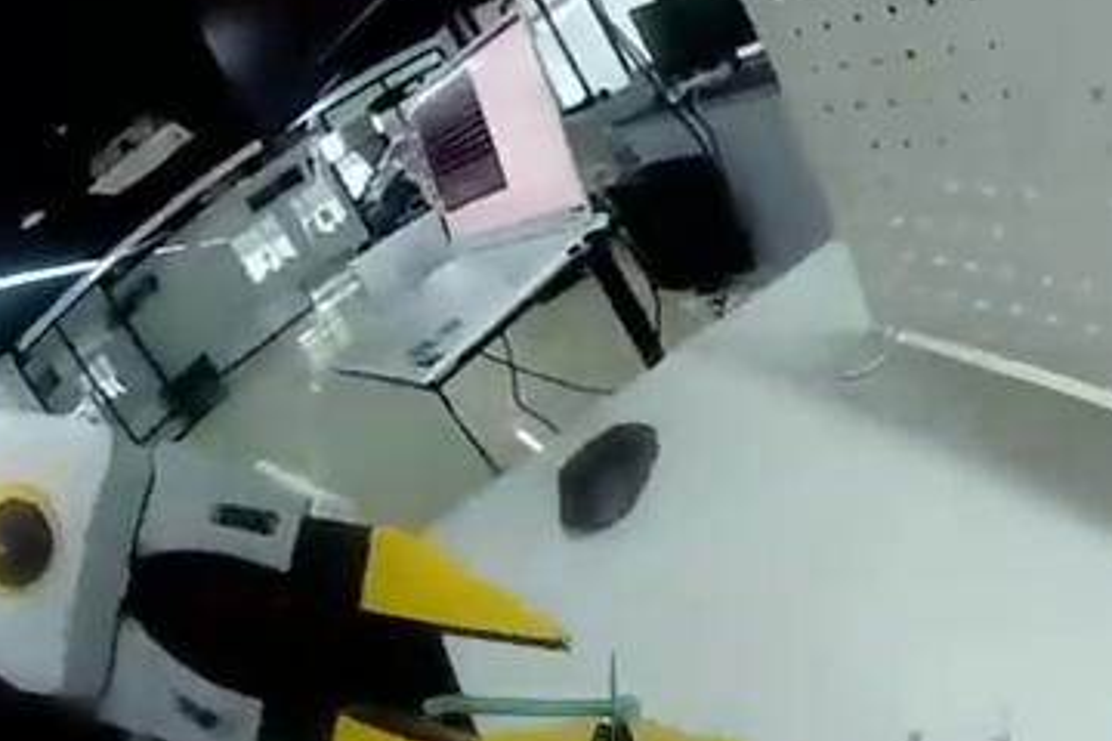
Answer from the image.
> How big is the dark computer mouse along its longest side? Use m.
About 0.096 m, I think.
> Is the dark computer mouse's width under 0.1 m? Yes or no?
Yes
> Report the depth value at the dark computer mouse. Use m.
Roughly 0.449 m from the viewpoint.
